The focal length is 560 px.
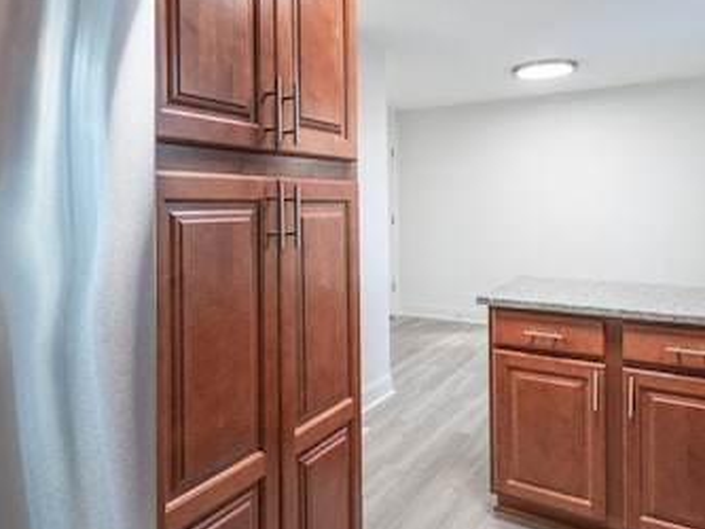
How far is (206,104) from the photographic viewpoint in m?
0.97

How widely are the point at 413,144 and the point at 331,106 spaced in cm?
504

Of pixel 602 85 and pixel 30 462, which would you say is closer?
pixel 30 462

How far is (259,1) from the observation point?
1.08 metres

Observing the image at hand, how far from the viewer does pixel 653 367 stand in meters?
2.09

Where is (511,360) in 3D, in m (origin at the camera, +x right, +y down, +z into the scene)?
(0.64, 0.37, 2.36)

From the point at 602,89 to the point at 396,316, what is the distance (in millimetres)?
3166

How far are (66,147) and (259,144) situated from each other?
502 millimetres

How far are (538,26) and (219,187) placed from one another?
2729 millimetres

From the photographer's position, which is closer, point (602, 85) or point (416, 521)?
point (416, 521)

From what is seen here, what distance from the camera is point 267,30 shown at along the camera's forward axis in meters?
1.11

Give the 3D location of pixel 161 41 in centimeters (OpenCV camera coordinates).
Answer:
(-31, -37, 87)

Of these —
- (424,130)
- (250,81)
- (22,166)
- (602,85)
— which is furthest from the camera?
(424,130)

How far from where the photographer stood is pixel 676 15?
2.96 meters

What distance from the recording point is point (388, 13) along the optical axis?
2835mm

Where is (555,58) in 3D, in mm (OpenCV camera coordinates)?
(1424, -1468, 3838)

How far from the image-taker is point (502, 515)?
8.32 ft

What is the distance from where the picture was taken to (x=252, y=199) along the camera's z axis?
1.09 m

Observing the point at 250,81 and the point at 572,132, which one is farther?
the point at 572,132

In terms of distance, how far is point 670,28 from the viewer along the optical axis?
10.5 ft

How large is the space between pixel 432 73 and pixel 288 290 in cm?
350

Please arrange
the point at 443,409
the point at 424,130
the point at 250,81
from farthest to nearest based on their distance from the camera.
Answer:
the point at 424,130 → the point at 443,409 → the point at 250,81

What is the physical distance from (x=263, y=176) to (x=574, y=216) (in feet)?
16.2
